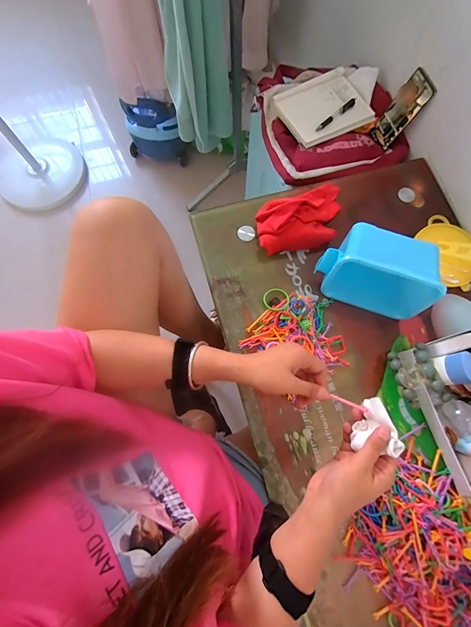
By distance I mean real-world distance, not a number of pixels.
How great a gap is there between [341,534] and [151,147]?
151.7cm

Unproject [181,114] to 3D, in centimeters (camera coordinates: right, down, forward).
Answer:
(-16.7, -61.1, 93.7)

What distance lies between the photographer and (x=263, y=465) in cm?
50.4

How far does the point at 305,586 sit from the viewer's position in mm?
317

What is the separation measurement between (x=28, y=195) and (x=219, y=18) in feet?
3.855

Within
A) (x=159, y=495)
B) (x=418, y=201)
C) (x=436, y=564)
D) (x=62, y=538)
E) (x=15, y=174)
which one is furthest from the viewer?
(x=15, y=174)

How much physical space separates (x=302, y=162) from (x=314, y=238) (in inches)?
8.82

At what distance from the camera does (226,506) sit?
395mm

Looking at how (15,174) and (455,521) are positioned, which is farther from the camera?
(15,174)

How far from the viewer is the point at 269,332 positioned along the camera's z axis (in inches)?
21.73

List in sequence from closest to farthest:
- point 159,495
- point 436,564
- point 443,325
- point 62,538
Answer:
point 62,538 → point 159,495 → point 436,564 → point 443,325

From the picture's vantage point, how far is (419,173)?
2.133 ft

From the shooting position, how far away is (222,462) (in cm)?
43.6

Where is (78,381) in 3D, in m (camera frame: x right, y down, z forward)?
(-0.174, 0.076, 0.337)

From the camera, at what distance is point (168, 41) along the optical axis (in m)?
0.761

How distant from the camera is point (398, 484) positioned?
1.570 feet

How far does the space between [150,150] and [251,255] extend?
1.089 m

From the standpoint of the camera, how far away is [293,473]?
0.499 meters

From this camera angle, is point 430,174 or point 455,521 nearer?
point 455,521

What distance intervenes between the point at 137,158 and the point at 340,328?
1.367 meters

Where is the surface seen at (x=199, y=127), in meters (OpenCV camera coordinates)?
(-0.115, -0.589, 0.967)

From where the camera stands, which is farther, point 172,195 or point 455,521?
point 172,195

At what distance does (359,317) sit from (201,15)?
2.559 feet
